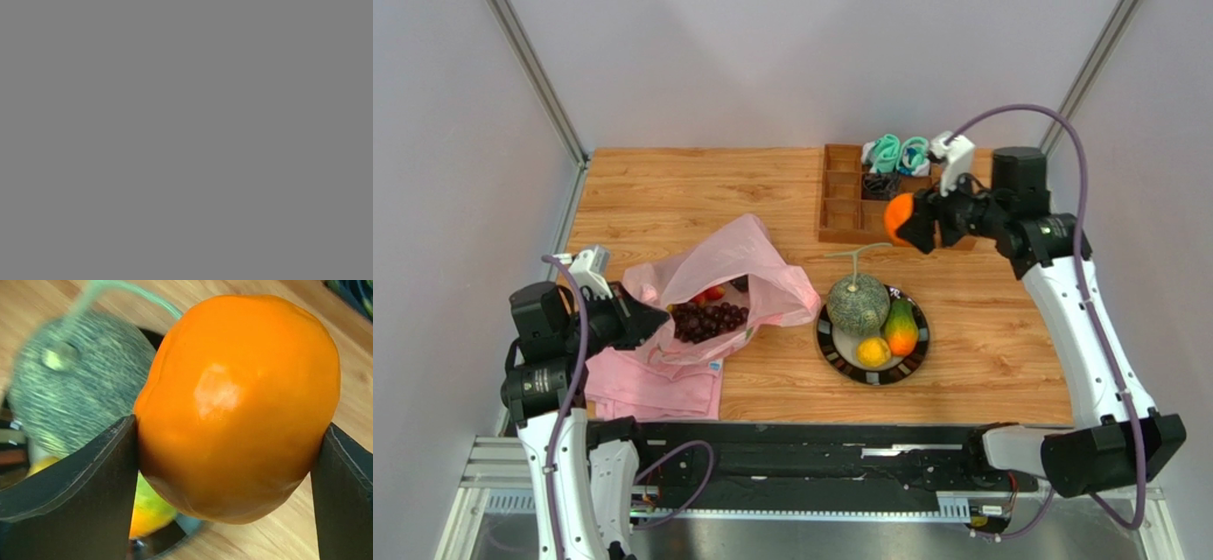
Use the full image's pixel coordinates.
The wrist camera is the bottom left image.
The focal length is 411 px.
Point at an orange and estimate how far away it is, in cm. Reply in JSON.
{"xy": [237, 403], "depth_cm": 11.6}
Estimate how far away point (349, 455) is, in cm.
10.4
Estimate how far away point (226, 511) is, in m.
0.134
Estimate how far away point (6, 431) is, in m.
0.382
